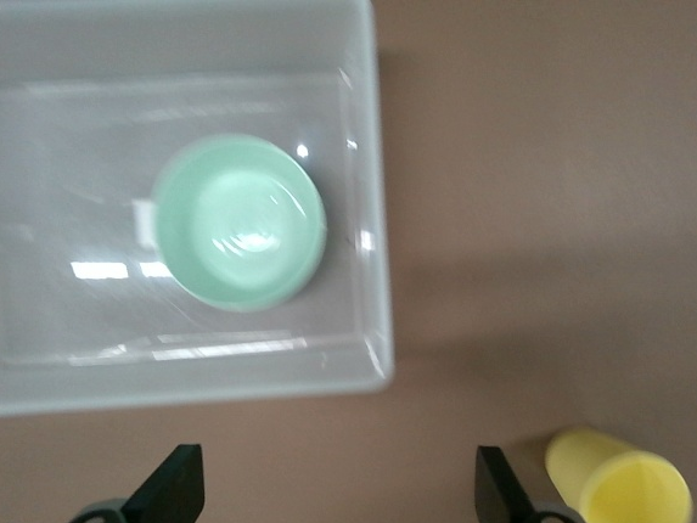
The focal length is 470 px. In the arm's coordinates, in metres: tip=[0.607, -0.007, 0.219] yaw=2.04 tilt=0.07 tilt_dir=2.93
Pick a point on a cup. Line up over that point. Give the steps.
Cup: at (623, 487)
Where the gripper would land: (343, 390)
Error right in the image ≈ 0.218 m
Error up in the image ≈ -0.098 m
Image right, in the arm's axes = (cos(yaw), sin(yaw)) = (cos(2.04), sin(2.04)) = (-0.452, 0.892)
Image up, in the arm's axes = (-sin(yaw), cos(yaw)) = (-0.892, -0.452)
Move = error right · image right + error up · image up = 0.218 · (-0.452, 0.892) + (-0.098) · (-0.892, -0.452) = (-0.011, 0.239) m
New position = tip + move = (0.607, -0.007) + (-0.011, 0.239) = (0.596, 0.232) m
Distance to move = √((-0.011)² + 0.239²) = 0.239 m
Lined up to begin with (within 0.02 m)? 0.239 ≥ 0.02, so no
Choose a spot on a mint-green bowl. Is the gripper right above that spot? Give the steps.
Mint-green bowl: at (241, 224)
Where the gripper would land: (343, 390)
Error right in the image ≈ -0.079 m
Error up in the image ≈ 0.115 m
Image right, in the arm's axes = (cos(yaw), sin(yaw)) = (cos(2.04), sin(2.04)) = (-0.452, 0.892)
Image up, in the arm's axes = (-sin(yaw), cos(yaw)) = (-0.892, -0.452)
Move = error right · image right + error up · image up = -0.079 · (-0.452, 0.892) + 0.115 · (-0.892, -0.452) = (-0.067, -0.122) m
New position = tip + move = (0.607, -0.007) + (-0.067, -0.122) = (0.540, -0.129) m
Distance to move = √((-0.067)² + (-0.122)²) = 0.139 m
Lined up (within 0.02 m)? 0.139 ≥ 0.02, so no
